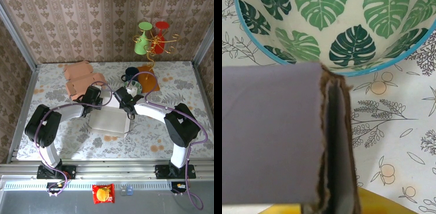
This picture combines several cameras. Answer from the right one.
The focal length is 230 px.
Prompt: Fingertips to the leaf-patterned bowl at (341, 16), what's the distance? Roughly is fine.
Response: Looks like 0.13 meters.

